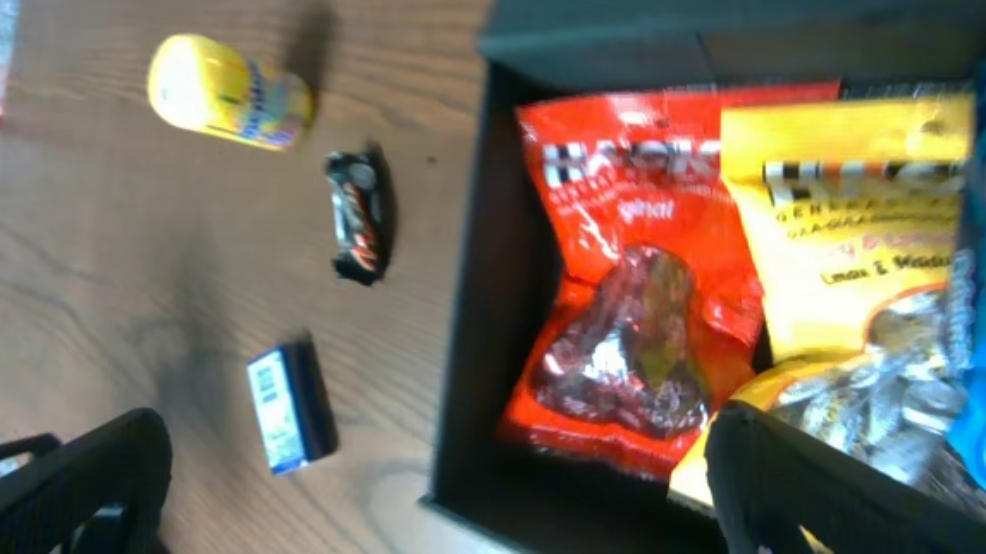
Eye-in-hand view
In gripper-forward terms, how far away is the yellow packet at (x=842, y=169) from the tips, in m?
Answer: 0.105 m.
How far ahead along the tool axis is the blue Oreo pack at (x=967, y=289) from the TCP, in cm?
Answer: 4.8 cm.
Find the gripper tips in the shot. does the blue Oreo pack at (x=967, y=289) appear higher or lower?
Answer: Higher.
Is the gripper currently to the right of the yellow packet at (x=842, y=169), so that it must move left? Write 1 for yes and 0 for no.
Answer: 0
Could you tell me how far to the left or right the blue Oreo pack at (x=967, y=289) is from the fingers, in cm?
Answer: Right 13.1 cm.
